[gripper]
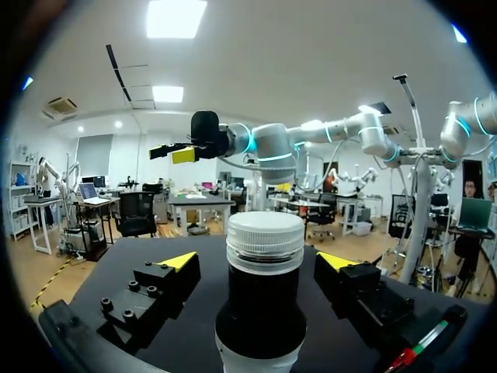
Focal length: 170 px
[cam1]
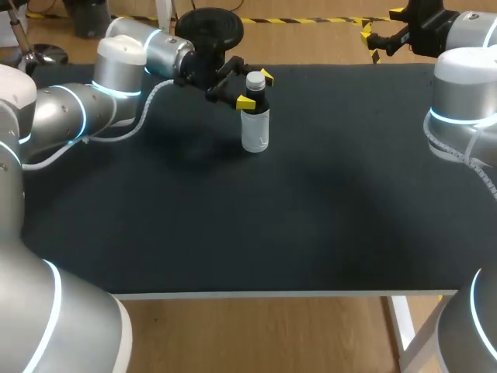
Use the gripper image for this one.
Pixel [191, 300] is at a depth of 24 cm.
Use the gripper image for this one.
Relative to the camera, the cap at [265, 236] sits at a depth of 6 cm.
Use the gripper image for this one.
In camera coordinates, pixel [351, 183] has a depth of 393 cm.
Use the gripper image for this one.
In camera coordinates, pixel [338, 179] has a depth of 405 cm.
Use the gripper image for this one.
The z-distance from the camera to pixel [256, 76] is 170 cm.
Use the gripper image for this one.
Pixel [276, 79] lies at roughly 173 cm from the camera.
